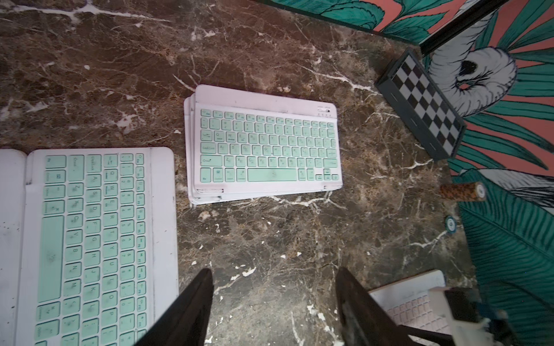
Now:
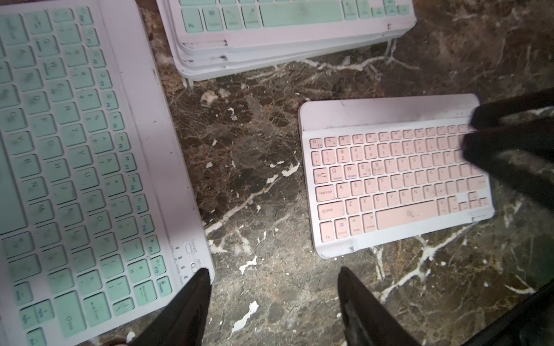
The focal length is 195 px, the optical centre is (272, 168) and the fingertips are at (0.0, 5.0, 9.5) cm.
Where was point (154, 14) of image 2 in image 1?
[182, 158]
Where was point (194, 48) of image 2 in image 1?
[203, 192]
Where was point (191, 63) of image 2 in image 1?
[198, 199]
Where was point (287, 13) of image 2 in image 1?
[264, 175]
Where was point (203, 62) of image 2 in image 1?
[206, 198]
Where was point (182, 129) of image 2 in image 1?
[182, 235]
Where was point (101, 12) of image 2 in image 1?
[150, 158]
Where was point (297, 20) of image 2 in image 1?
[269, 178]
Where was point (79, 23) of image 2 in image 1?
[135, 163]
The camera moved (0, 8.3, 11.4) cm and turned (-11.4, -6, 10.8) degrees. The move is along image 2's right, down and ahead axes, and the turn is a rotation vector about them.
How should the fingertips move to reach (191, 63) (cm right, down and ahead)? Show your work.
In image 1: (198, 199)
Lens distortion: small, but non-square pixels can throw off triangulation
Depth ≈ 16.3 cm
Right of the camera ≈ -6.8 cm
Down from the camera ≈ -8.2 cm
From the fingertips = (right, down, depth) - fingertips = (-6.8, -8.2, 16.3) - (0.0, 5.0, 9.5) = (-6.8, -13.2, 6.8) cm
Is that point where the fingertips would close? no
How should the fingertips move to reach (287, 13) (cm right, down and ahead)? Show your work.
In image 1: (264, 175)
Lens distortion: small, but non-square pixels can throw off triangulation
Depth ≈ 17.8 cm
Right of the camera ≈ 1.4 cm
Down from the camera ≈ -13.3 cm
From the fingertips = (right, down, depth) - fingertips = (1.4, -13.3, 17.8) - (0.0, 5.0, 9.5) = (1.4, -18.3, 8.3) cm
Is that point where the fingertips would close? no
